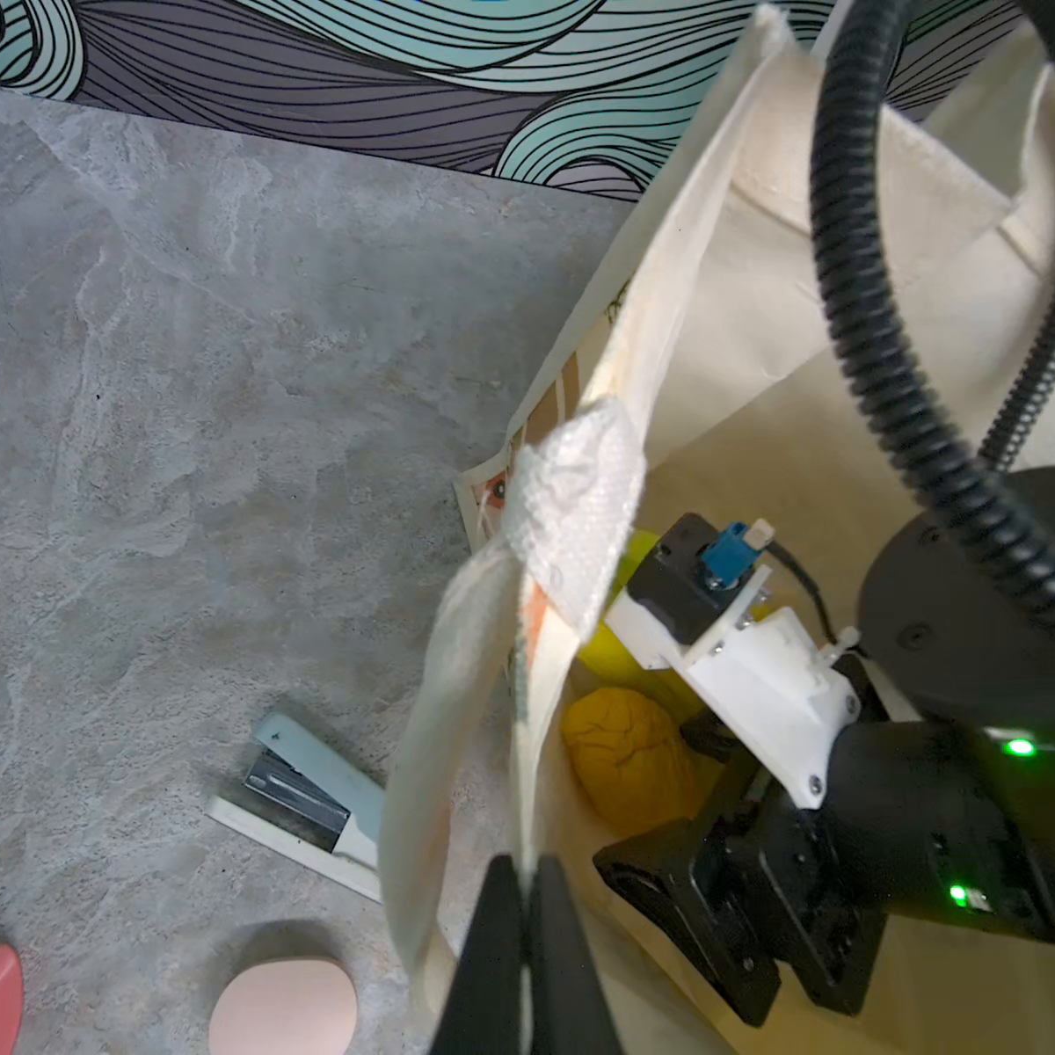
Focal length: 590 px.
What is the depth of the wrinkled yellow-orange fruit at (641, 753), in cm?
30.6
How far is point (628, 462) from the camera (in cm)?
9.3
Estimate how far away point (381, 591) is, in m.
0.357
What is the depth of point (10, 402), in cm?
34.8
